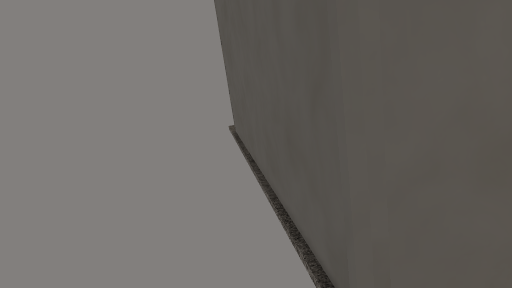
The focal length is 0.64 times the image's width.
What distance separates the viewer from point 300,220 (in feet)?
5.37

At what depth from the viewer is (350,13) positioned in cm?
73.0

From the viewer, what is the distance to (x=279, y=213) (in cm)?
192.6

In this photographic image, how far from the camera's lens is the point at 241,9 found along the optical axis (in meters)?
2.17

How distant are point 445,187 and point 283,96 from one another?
808 millimetres

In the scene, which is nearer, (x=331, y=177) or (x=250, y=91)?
(x=331, y=177)

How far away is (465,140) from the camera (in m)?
0.86

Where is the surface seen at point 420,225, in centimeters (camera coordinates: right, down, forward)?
(44.7, 22.1, 90.0)

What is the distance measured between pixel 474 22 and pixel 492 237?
0.61 meters

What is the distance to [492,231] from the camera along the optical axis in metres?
0.95

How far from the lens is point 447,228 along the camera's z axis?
91.9 cm

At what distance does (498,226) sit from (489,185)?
5.52 inches

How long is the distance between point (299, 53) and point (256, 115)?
120.7cm

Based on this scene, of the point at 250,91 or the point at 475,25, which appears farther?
the point at 250,91

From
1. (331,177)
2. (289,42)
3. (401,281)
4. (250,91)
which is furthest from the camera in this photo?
(250,91)

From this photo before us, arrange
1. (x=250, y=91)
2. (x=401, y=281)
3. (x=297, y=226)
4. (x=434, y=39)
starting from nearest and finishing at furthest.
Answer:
(x=434, y=39) → (x=401, y=281) → (x=297, y=226) → (x=250, y=91)

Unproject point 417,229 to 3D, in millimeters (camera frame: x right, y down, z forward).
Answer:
(439, 232, 901)

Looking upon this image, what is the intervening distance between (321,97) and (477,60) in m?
0.41

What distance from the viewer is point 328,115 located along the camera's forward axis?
1.02 meters

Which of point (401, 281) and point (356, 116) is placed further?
point (401, 281)

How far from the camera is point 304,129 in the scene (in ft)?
4.23

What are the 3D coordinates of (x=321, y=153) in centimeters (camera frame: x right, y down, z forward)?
(22.7, 3.3, 114.6)

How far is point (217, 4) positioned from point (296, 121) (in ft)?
8.74
